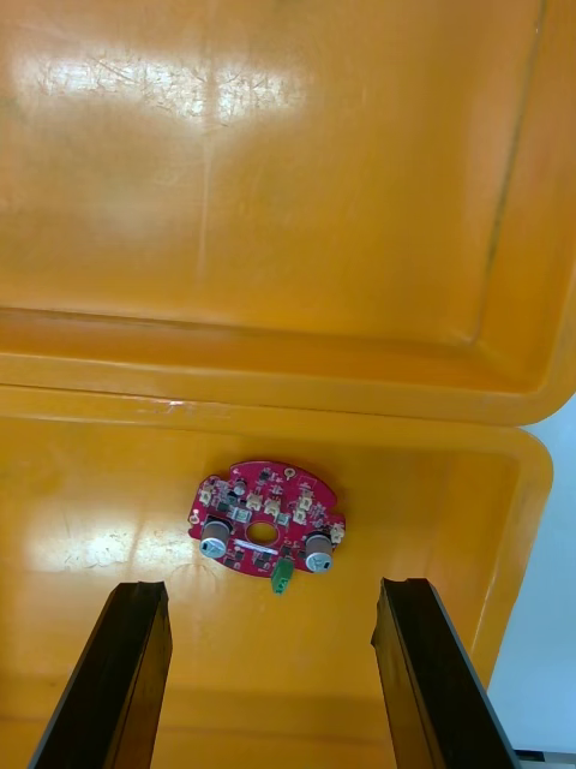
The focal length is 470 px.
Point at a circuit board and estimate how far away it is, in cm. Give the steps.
Location: (294, 506)
Edges: (195, 501), (342, 538)
Apparent span = √((342 − 195)² + (538 − 501)²) = 152 px
Physical span ≈ 9.1 cm
Depth = focal length × physical span ÷ apparent span = 470 × 9.1 ÷ 152 = 28.1 cm
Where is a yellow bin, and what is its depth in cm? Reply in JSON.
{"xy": [378, 255], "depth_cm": 24.8}
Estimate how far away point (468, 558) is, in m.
0.25
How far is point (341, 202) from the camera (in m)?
0.24
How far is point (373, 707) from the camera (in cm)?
34.4
